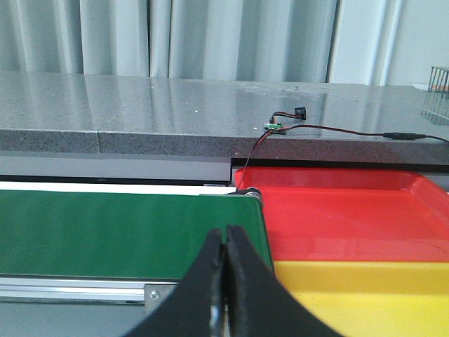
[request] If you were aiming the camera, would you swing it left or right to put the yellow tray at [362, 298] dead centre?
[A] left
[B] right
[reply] B
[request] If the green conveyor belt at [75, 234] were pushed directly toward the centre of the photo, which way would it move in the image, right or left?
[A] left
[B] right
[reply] B
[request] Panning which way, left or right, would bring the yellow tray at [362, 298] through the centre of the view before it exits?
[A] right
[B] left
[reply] A
